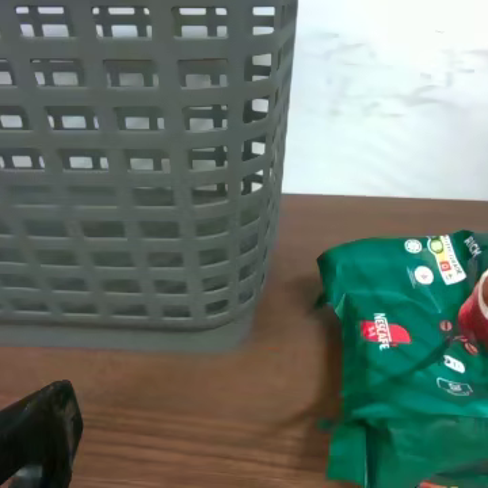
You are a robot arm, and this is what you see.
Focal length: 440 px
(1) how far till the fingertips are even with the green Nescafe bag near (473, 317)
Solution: 17 centimetres
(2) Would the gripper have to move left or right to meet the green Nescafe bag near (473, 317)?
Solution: right
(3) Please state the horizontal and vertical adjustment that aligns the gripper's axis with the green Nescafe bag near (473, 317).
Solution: 11 centimetres to the right, then 9 centimetres down
